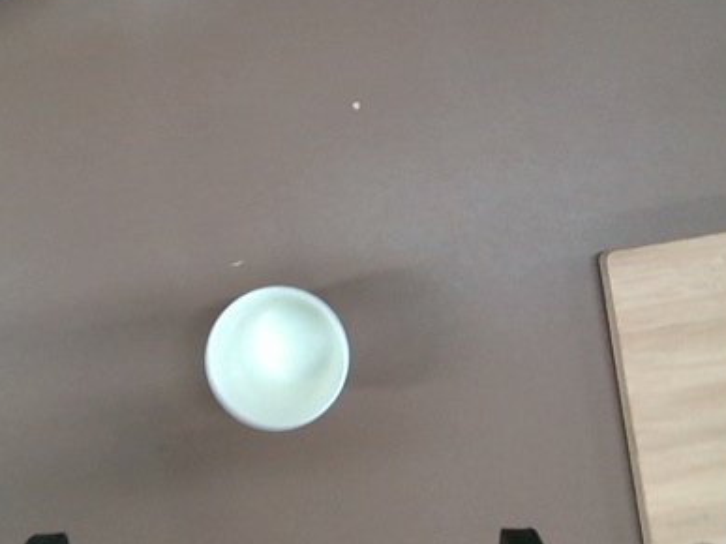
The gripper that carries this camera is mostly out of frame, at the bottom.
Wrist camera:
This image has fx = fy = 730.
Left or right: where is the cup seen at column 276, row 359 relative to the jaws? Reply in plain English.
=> For alignment with the cup seen at column 276, row 359, the direction of travel is left.
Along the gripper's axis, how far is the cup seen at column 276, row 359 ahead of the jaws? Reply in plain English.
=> Measured along the approach axis, the fingertips are short of the cup seen at column 276, row 359 by 24.8 centimeters.
